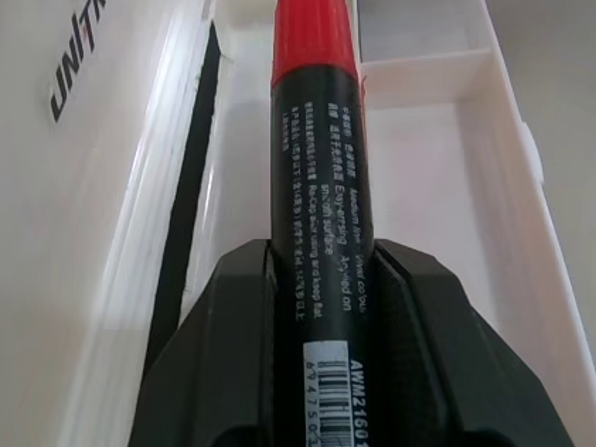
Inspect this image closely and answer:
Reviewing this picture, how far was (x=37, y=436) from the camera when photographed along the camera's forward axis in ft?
0.321

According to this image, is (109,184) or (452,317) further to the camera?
(109,184)

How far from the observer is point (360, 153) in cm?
10.0

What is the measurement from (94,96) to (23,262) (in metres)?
0.039

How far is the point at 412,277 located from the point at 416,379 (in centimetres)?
1.5

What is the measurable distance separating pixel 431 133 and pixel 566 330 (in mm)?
64

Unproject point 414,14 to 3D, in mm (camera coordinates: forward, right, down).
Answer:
(178, 37, -67)

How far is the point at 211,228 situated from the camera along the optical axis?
0.467 feet

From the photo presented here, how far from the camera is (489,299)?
0.122m

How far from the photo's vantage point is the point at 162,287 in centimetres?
13.3

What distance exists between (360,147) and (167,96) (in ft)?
0.232

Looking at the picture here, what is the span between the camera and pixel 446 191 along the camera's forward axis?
0.461ft

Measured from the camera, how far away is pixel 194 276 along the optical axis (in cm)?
13.4

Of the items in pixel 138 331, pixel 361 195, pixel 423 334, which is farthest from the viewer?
pixel 138 331

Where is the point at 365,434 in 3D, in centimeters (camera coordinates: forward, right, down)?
(7.1, 0.9, 2.7)

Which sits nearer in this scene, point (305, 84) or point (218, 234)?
point (305, 84)

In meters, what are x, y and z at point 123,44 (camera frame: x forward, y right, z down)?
(0.125, -0.039, -0.041)

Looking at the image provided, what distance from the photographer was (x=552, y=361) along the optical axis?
0.112 m

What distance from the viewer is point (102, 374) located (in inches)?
4.61

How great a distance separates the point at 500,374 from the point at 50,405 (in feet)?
0.262

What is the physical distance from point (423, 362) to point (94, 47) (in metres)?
0.090

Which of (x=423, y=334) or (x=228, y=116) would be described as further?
(x=228, y=116)

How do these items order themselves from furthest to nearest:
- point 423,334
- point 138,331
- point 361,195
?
point 138,331, point 361,195, point 423,334
